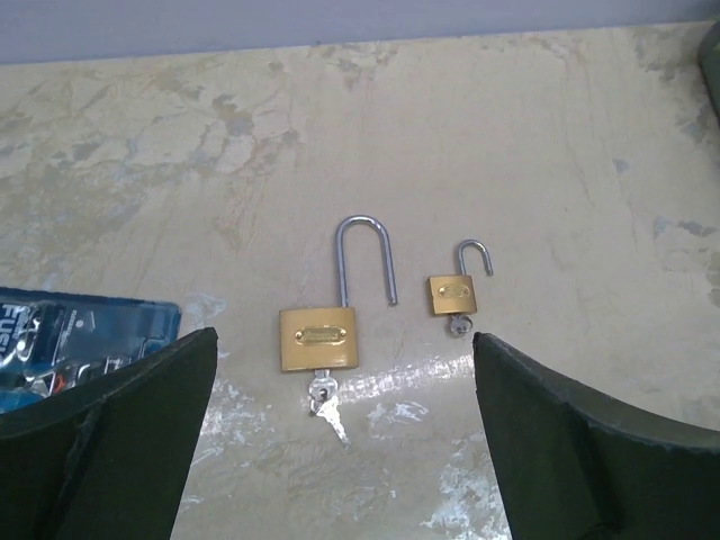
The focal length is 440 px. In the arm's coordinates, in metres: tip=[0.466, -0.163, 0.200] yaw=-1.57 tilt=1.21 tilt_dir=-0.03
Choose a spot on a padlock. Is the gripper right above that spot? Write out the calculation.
Padlock: pixel (318, 336)
Going straight down, the gripper lands at: (326, 397)
Error right in the image ≈ -0.008 m
Error up in the image ≈ 0.042 m
Image right, in the arm's axes = (cos(yaw), sin(yaw)) = (cos(-1.57), sin(-1.57)) = (0.001, -1.000)
Image up, in the arm's axes = (-sin(yaw), cos(yaw)) = (1.000, 0.001)
Move = error right * image right + error up * image up = -0.008 * (0.001, -1.000) + 0.042 * (1.000, 0.001) = (0.042, 0.008) m
Goal = tip + move = (0.466, -0.163) + (0.042, 0.008) = (0.508, -0.155) m
Length of the move = sqrt(0.042^2 + 0.008^2) = 0.043 m
Lined up (within 0.02 m)? 0.043 >= 0.02, so no
